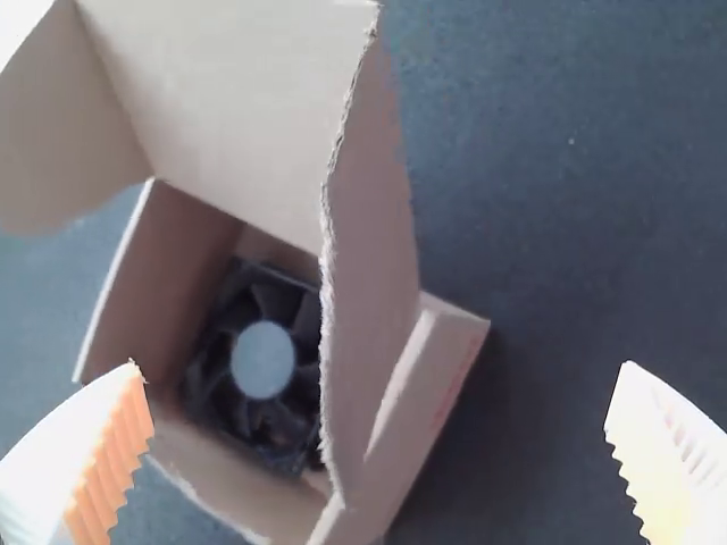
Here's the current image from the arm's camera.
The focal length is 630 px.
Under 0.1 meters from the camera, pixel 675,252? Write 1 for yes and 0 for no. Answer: 0
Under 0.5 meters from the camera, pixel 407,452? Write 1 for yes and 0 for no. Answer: 1
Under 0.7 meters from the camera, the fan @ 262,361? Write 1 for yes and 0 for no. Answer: 1
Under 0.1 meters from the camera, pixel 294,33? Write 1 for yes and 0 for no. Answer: 0
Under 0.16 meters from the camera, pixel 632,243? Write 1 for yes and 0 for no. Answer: 0
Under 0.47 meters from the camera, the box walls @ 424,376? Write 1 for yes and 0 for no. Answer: 1
